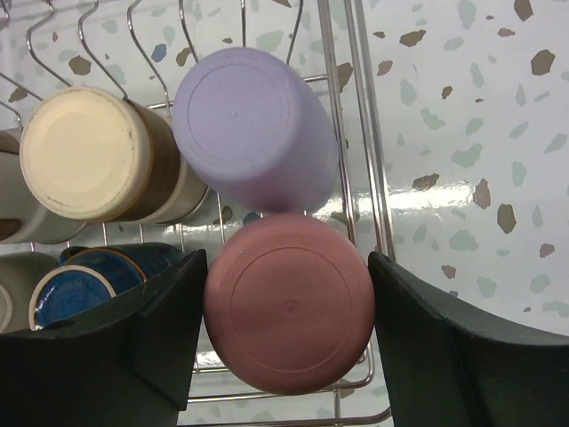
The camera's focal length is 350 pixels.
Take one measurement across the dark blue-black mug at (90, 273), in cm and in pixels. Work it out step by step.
True size: about 7.8 cm
Endpoints: (31, 298), (163, 243)
Apparent size = sqrt((163 - 31)^2 + (298 - 243)^2) = 143 px
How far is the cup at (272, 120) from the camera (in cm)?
13.9
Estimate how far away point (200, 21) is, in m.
0.28
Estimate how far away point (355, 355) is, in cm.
11.0
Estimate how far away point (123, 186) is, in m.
0.16
